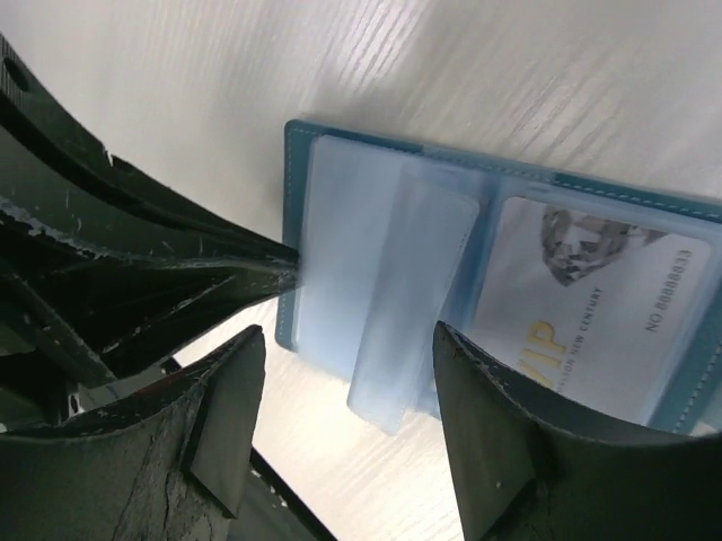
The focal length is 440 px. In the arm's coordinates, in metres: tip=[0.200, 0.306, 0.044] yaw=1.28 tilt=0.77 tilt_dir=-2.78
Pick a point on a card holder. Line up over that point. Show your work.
Card holder: at (652, 224)
Going straight down, the gripper lands at: (380, 313)
Gap right in the picture ≈ 0.080 m
Gap up in the picture ≈ 0.043 m
Picture right, in the arm's axes = (cos(yaw), sin(yaw)) = (cos(1.28), sin(1.28)) = (0.287, 0.958)
Picture up, in the arm's axes = (-sin(yaw), cos(yaw)) = (-0.958, 0.287)
Move = gap right * picture right + gap up * picture up = 0.080 * (0.287, 0.958) + 0.043 * (-0.958, 0.287) = (-0.018, 0.089) m
Goal = tip + move = (0.200, 0.306) + (-0.018, 0.089) = (0.182, 0.395) m
Distance to move = sqrt((-0.018)^2 + 0.089^2) = 0.091 m
Lined up before the move (within 0.02 m)? 0.091 >= 0.02, so no
